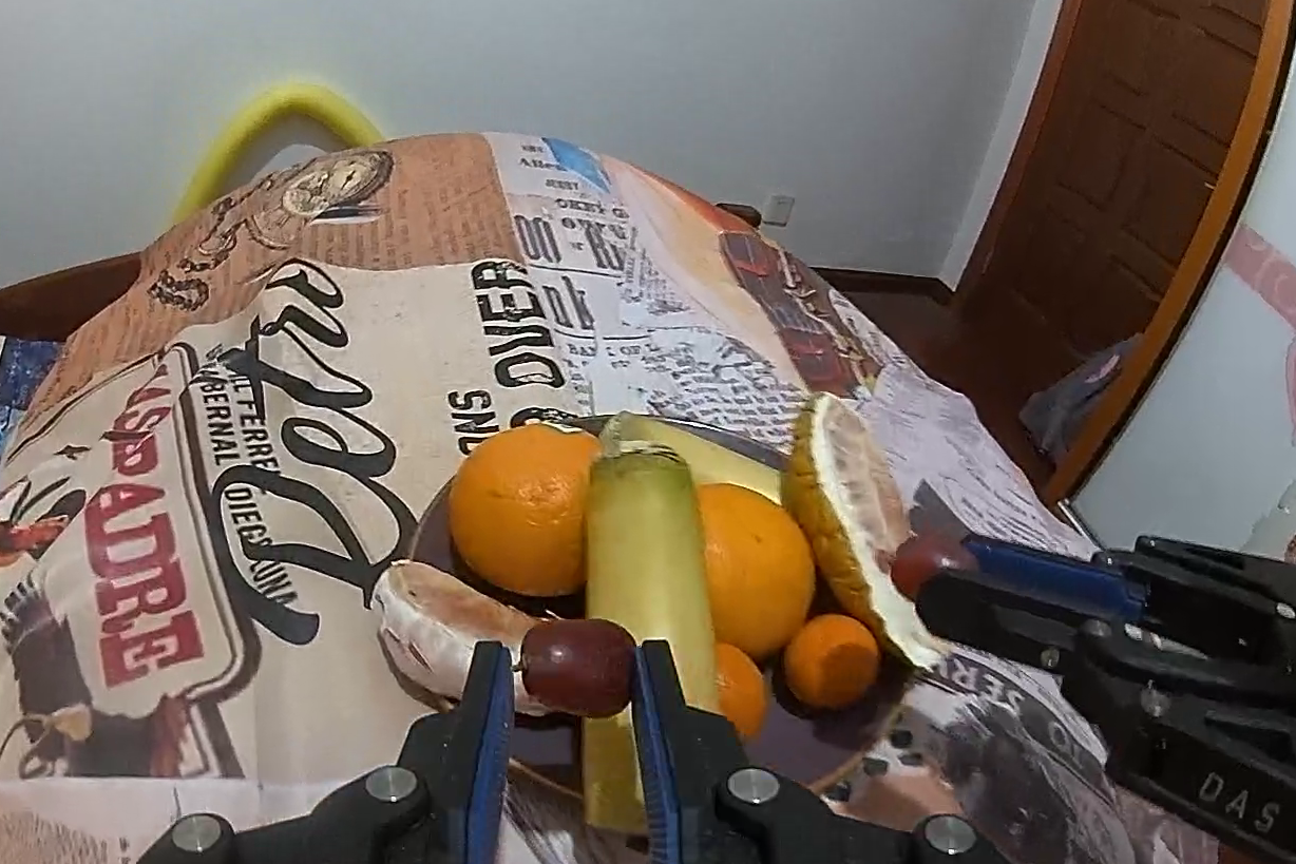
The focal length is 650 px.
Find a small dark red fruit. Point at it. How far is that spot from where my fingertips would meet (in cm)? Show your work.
Where the fingertips would meet: at (576, 667), depth: about 13.1 cm
Small dark red fruit: at (578, 659), depth: about 11.6 cm
Ahead = object depth - fingertip depth = 11.6 - 13.1 = -1.5 cm
Right of the fingertips: about 0.0 cm
Down from the fingertips: about -0.5 cm
Distance = sqrt(ahead^2 + right^2 + down^2) = sqrt((-1.5)^2 + 0.0^2 + (-0.5)^2) = 1.6 cm
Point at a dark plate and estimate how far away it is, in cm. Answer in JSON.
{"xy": [851, 757], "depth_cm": 18.2}
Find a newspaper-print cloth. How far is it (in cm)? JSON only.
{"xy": [260, 473], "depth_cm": 26.6}
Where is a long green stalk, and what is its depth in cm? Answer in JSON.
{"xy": [647, 578], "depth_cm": 16.9}
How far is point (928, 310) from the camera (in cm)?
196.9
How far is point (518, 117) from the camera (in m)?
1.220
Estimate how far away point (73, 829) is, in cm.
13.0
